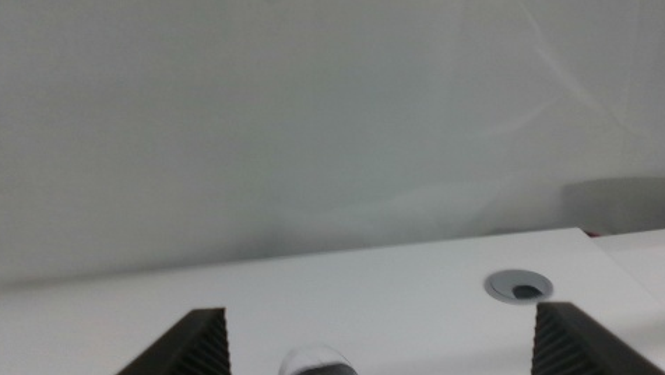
the spot at (553, 223)/the spot at (213, 272) closer to camera: The spot at (213, 272)
deeper of the spot at (326, 25) and the spot at (521, 337): The spot at (326, 25)
point-to-point distance the spot at (521, 337)–the spot at (472, 53): 0.274 meters
